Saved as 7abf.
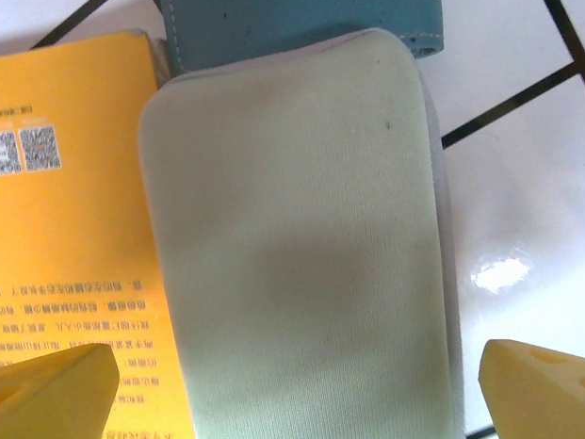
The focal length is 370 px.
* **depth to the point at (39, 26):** 5 in.
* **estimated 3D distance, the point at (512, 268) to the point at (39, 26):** 7 in.
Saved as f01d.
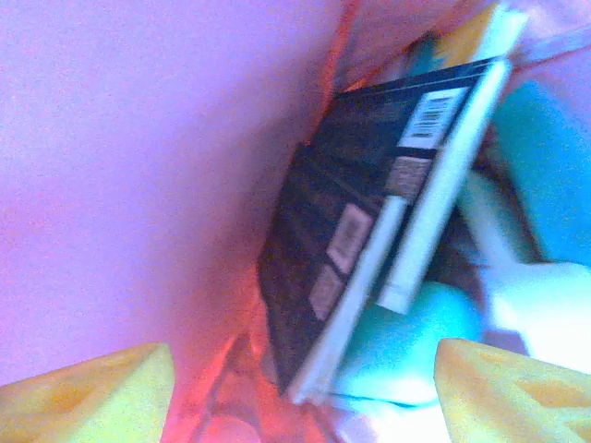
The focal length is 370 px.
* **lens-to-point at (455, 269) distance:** 9 in.
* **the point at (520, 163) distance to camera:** 7 in.
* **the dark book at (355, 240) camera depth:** 8 in.
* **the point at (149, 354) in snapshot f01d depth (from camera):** 3 in.
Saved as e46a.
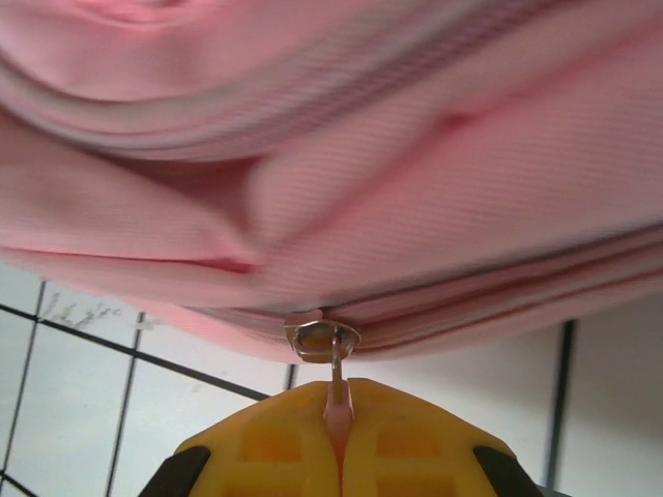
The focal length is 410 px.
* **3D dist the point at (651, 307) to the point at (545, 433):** 2 in.
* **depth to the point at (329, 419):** 3 in.
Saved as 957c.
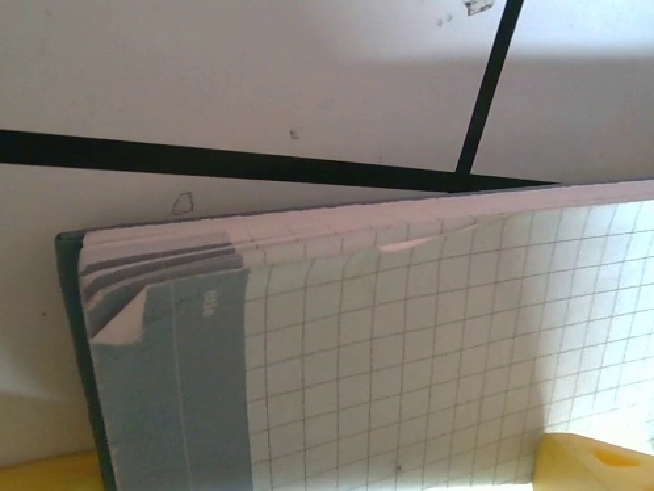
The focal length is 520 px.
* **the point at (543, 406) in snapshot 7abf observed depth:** 3 in.
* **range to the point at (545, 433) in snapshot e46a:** 5 in.
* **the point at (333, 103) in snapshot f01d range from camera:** 12 in.
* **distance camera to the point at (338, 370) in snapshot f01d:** 9 in.
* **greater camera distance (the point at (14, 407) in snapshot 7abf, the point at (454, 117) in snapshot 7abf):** The point at (454, 117) in snapshot 7abf.
